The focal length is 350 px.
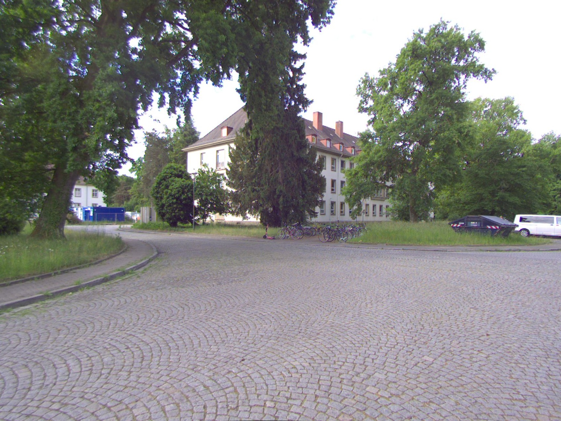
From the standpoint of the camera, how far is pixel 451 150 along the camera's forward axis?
42.2 meters

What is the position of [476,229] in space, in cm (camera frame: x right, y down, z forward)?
(1209, 116, 2182)

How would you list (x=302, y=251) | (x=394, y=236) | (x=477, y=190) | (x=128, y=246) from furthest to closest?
(x=477, y=190), (x=394, y=236), (x=128, y=246), (x=302, y=251)

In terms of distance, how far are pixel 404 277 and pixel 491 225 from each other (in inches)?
658

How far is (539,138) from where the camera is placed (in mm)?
51831

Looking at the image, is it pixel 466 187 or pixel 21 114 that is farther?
pixel 466 187

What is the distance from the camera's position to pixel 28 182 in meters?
14.8

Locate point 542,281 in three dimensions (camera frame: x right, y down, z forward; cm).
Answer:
(596, 154, 808)

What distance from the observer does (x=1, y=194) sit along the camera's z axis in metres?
17.2

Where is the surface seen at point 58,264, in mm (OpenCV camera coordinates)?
(-5970, 1393, 9026)

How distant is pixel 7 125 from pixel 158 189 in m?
20.4

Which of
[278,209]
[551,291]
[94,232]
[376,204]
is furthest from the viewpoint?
[376,204]

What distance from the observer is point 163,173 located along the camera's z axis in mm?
35898

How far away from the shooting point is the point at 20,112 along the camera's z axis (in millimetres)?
16609

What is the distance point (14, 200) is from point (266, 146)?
1858 centimetres

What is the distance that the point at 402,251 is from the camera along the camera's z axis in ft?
45.6

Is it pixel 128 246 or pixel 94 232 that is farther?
pixel 94 232

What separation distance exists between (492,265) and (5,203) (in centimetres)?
2112

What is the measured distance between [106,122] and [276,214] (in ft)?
80.9

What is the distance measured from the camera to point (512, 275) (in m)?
8.79

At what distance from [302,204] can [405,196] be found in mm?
18875

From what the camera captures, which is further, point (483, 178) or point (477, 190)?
point (477, 190)

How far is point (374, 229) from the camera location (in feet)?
72.8
